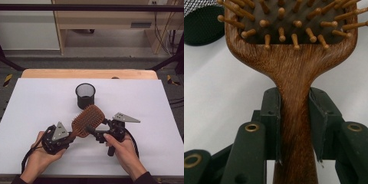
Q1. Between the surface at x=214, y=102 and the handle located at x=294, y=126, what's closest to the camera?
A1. The handle located at x=294, y=126.

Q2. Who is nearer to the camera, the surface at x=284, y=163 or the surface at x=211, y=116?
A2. The surface at x=284, y=163.

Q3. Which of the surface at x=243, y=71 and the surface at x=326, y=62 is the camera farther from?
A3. The surface at x=243, y=71.

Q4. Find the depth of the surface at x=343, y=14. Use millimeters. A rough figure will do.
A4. Roughly 85 mm.

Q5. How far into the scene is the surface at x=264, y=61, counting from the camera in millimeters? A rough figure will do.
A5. Roughly 90 mm.

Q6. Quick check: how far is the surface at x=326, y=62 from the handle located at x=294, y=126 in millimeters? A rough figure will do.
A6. Roughly 38 mm.

